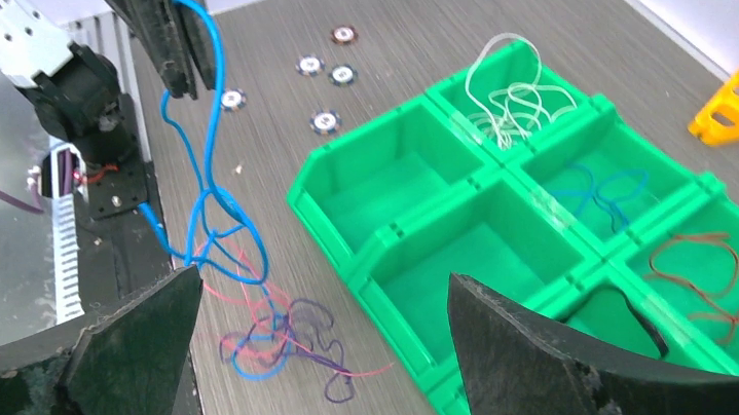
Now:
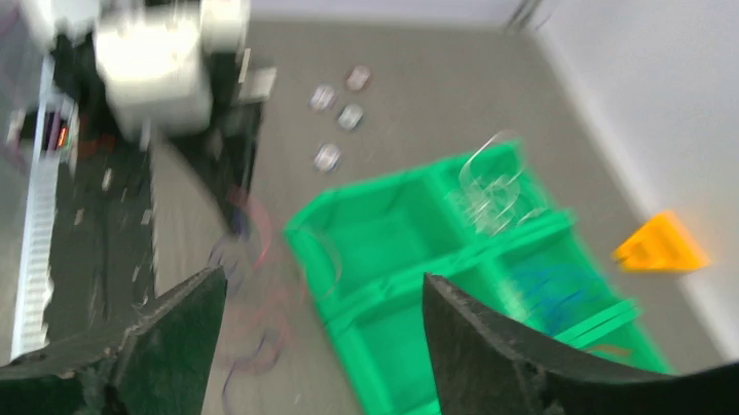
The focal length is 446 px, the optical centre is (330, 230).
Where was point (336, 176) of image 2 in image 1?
[337, 134]
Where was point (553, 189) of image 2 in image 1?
[590, 81]
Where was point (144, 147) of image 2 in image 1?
[147, 158]
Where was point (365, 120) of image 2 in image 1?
[357, 76]
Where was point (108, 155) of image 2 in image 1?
[114, 175]
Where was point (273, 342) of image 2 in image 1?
[301, 316]
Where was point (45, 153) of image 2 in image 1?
[63, 190]
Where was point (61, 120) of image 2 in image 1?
[72, 157]
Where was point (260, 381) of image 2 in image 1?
[293, 358]
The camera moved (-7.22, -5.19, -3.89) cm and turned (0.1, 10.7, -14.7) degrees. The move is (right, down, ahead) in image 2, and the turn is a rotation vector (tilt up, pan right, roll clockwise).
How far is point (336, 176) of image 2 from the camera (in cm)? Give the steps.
Same point in image 1: (337, 134)
Lens distortion: small
Without the rotation = (337, 134) rotated by (-0.1, -10.7, 14.7) degrees = (278, 128)
Disparity in x = 278 - 336 = -58 px
Pixels from centre = 278 - 330 = -52 px
Depth = (focal length · move right - pixels from centre · move ahead) / disparity = (446 · (-7.22) - (-52) · (-3.89)) / (-58) = (-3220.12 - 202.28) / (-58) = -3422.4 / (-58) = 59.0 cm
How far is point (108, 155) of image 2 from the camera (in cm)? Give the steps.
Same point in image 1: (114, 175)
Lens distortion: small
Without the rotation = (114, 175) rotated by (-0.1, -10.7, 14.7) degrees = (25, 99)
Disparity in x = 25 - 108 = -83 px
Pixels from centre = 25 - 330 = -305 px
Depth = (focal length · move right - pixels from centre · move ahead) / disparity = (446 · (-7.22) - (-305) · (-3.89)) / (-83) = (-3220.12 - 1186.45) / (-83) = -4406.57 / (-83) = 53.1 cm
